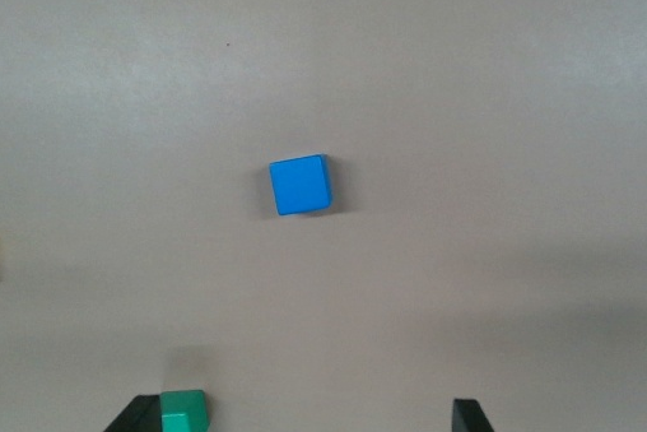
lateral correction for the green cube at x=185, y=422 (inches; positive means right) = -6.0
claw tip to the blue block at x=301, y=185 distance (inches) = 12.1
the green cube at x=185, y=422 along-axis offset from the jaw tips (inches) = 13.0
